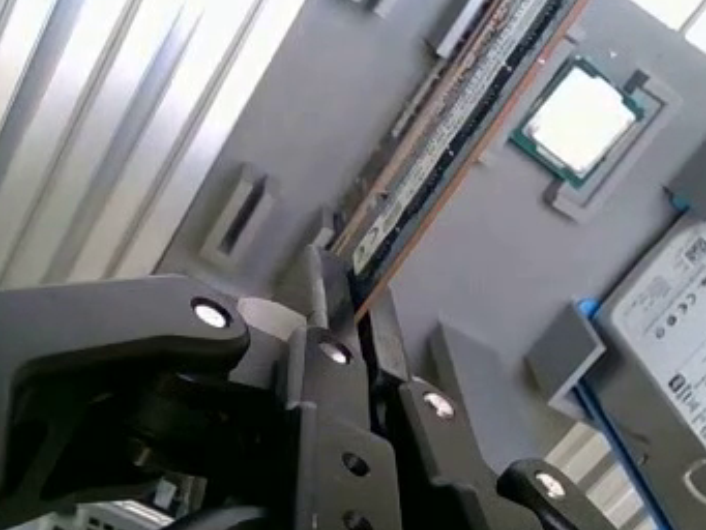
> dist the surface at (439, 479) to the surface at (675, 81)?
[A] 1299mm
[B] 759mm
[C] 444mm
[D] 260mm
D
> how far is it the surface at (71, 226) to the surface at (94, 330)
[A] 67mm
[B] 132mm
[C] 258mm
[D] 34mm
C
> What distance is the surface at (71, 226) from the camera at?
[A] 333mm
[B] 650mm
A
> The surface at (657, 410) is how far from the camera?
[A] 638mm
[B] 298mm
B
